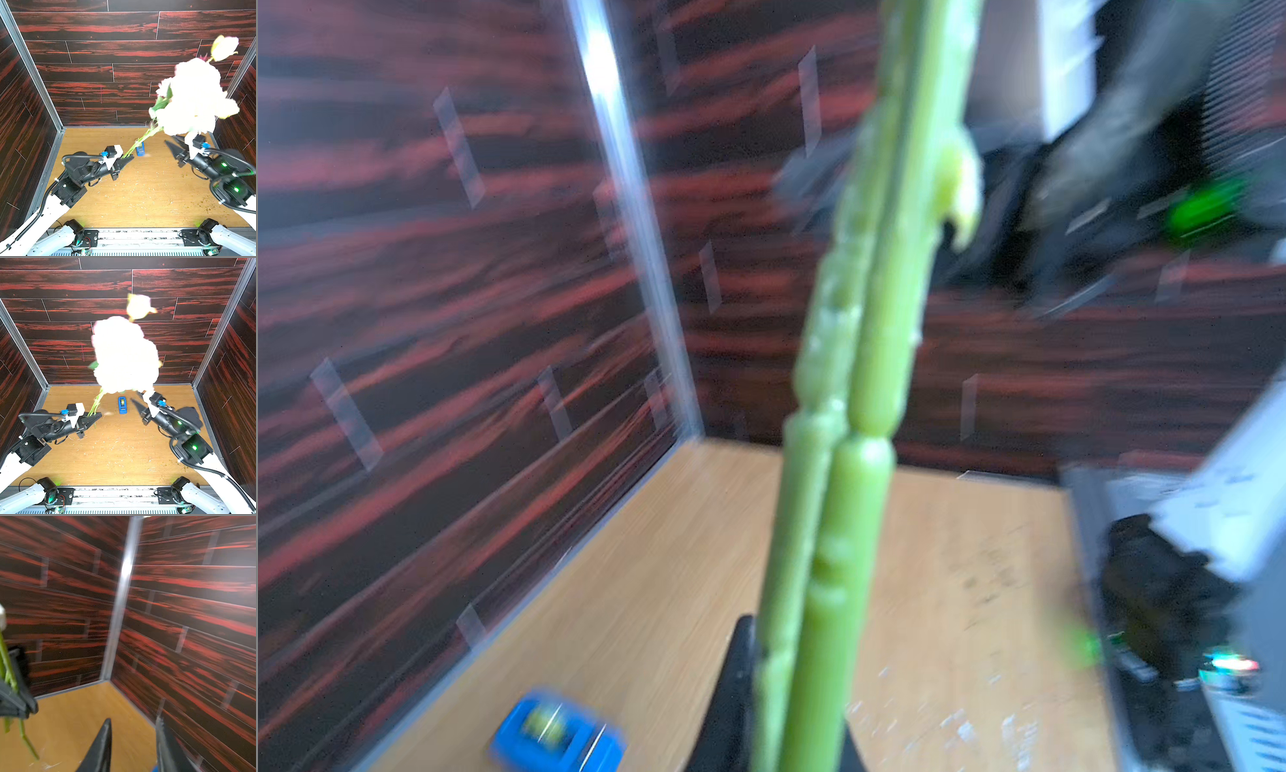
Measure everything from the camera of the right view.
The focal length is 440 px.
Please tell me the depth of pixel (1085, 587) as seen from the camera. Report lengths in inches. About 20.7 in.
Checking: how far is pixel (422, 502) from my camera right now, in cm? Looks like 50.7 cm.
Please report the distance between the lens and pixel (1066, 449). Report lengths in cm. Somewhere near 67.2 cm.
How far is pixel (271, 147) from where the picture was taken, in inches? Looks like 14.9 in.
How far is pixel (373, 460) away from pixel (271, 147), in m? Close to 0.282 m.
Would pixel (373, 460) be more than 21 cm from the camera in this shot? yes
